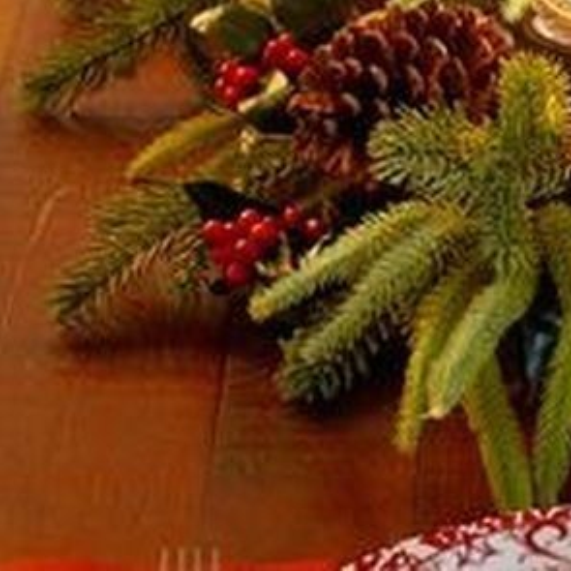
the pine cone at [393, 78] maximum length:
0.1 m.
